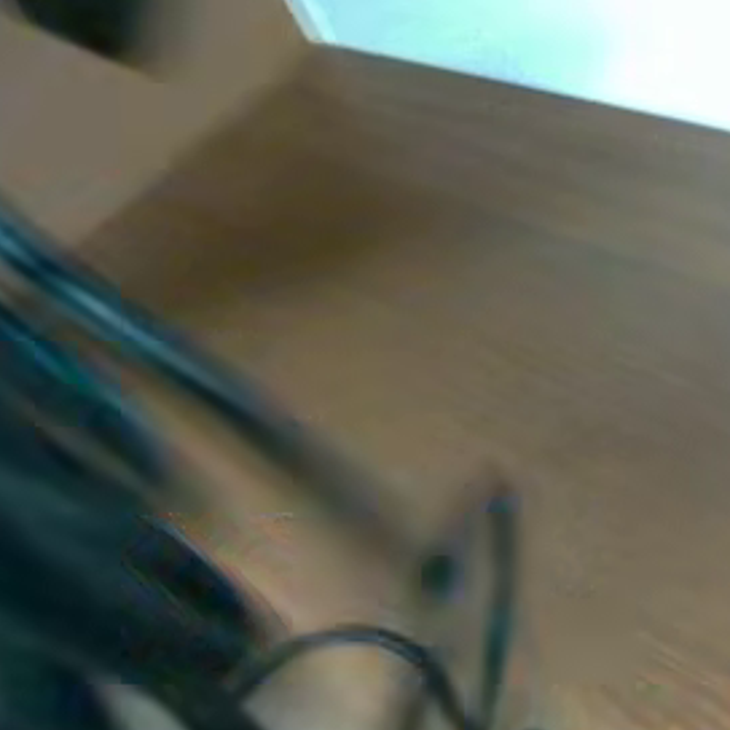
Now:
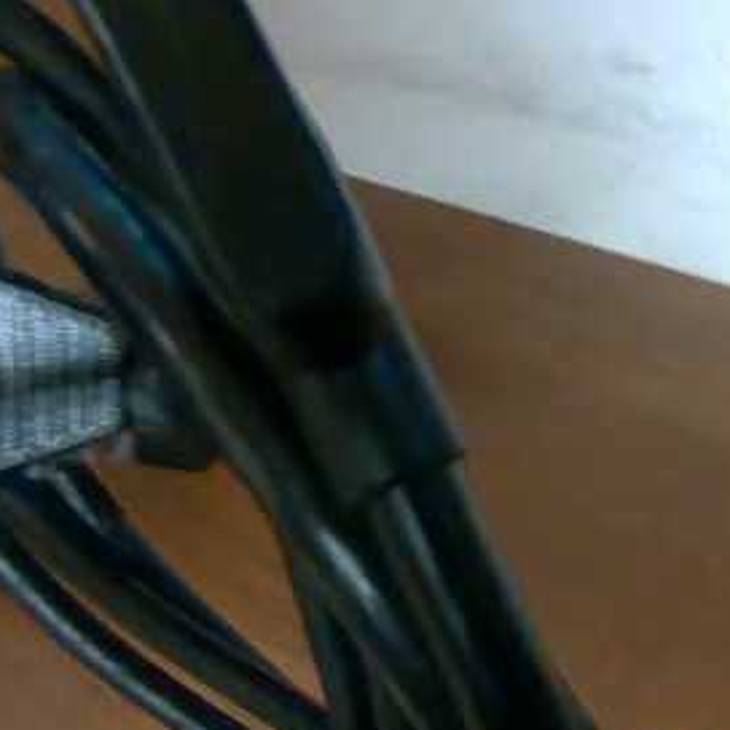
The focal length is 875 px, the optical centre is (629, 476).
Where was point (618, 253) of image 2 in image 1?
[681, 121]
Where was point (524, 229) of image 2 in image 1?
[581, 103]
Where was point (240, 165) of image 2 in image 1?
moved
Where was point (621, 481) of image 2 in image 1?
[692, 363]
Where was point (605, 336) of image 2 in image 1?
[670, 211]
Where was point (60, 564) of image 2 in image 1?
moved
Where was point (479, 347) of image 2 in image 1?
[538, 231]
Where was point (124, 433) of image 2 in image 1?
moved
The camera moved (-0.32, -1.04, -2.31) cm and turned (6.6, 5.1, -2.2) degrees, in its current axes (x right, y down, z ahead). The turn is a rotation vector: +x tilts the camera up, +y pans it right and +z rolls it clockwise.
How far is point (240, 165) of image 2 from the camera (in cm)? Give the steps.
Same point in image 1: it moved, so can't triangulate
Depth by eye ~ 7.2 cm
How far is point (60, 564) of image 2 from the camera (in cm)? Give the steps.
Same point in image 1: it moved, so can't triangulate
Depth by eye ~ 12.4 cm
